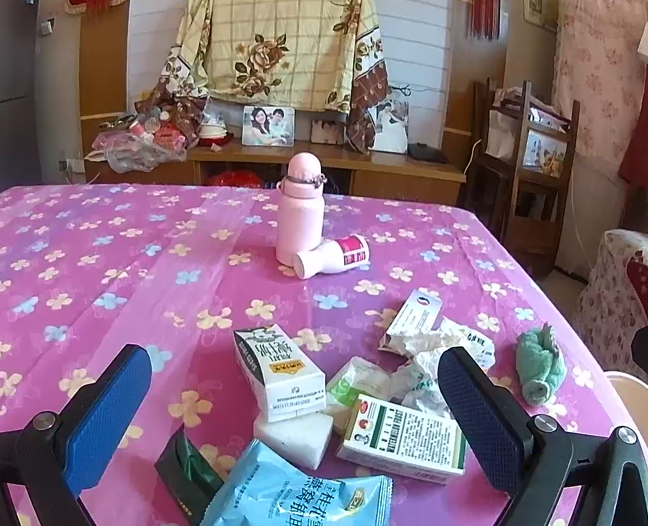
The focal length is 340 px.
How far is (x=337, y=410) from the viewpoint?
0.925 ft

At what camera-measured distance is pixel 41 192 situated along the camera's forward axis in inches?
29.31

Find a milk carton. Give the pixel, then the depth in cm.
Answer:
(279, 374), 24.6 cm

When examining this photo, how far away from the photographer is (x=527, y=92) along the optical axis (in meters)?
1.184

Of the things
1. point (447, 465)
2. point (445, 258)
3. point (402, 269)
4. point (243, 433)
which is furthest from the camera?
point (445, 258)

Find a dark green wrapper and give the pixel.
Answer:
(187,476)

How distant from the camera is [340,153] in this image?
158.2cm

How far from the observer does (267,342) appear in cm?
30.2

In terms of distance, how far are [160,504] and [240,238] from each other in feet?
1.529

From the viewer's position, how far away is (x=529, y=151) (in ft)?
4.364

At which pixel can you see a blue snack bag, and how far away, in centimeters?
(299, 511), 18.5 centimeters

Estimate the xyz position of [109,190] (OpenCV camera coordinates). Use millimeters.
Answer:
(-568, -192, 769)

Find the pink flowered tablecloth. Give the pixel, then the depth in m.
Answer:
[20,282], 0.385 m

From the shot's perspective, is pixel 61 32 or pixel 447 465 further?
pixel 61 32

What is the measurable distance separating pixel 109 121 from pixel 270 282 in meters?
1.555

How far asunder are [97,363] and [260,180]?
4.467ft

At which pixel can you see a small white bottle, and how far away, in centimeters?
[332,258], 49.5 centimeters

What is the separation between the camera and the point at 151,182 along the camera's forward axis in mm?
1389

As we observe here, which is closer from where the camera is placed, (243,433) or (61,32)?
(243,433)

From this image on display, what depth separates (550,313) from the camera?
1.555 feet

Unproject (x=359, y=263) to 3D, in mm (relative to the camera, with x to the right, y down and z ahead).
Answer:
(54, 1, 516)

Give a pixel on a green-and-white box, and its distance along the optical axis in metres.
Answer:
[402,440], 0.238 metres

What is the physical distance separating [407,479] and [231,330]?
0.831 feet
